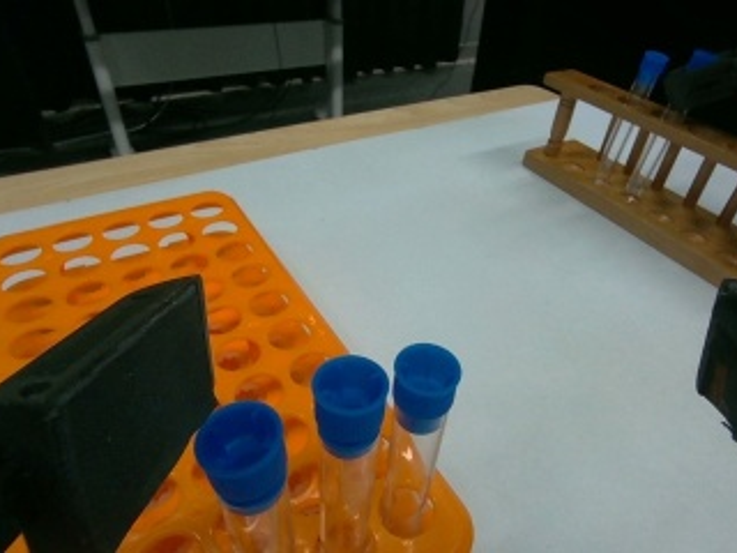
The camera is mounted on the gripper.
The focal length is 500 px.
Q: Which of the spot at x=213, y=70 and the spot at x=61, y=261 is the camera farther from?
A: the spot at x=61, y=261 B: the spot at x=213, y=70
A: B
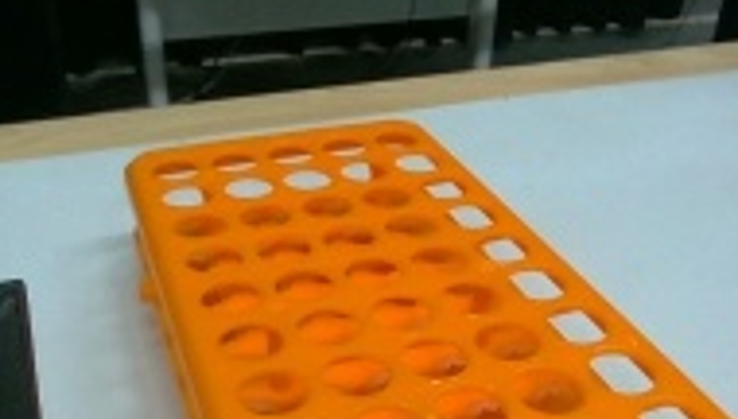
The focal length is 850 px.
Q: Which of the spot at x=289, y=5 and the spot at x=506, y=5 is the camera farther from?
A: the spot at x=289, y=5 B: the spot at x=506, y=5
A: B
